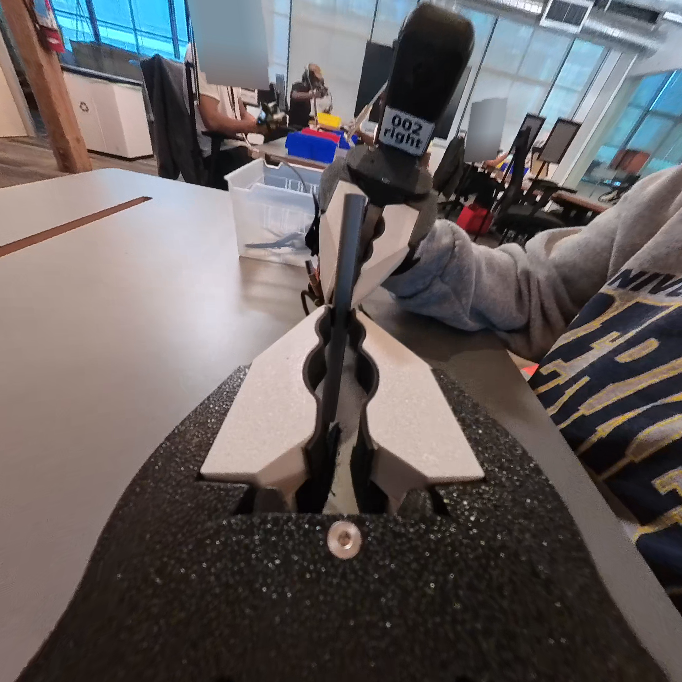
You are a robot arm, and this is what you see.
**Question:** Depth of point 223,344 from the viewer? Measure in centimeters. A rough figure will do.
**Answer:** Approximately 27 cm.

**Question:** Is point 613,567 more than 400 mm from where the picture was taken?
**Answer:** No.

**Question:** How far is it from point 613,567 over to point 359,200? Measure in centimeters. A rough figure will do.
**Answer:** ~26 cm

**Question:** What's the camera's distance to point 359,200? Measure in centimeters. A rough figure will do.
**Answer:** Its depth is about 11 cm.

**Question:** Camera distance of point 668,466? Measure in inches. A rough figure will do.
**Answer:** I'd say 8 in.

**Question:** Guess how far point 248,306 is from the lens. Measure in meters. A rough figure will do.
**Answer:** Around 0.32 m.

